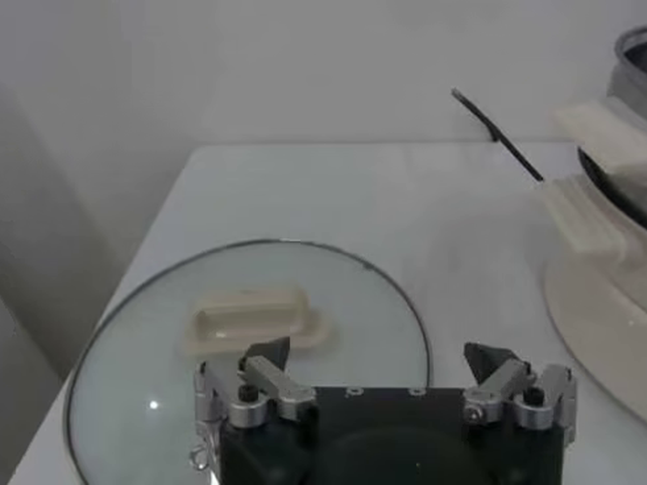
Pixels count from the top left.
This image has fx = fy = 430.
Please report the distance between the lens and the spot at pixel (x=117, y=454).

~12.0 in

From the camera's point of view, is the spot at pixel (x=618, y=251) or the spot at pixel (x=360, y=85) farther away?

the spot at pixel (x=360, y=85)

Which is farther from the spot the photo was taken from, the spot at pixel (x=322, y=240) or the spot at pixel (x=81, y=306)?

the spot at pixel (x=81, y=306)

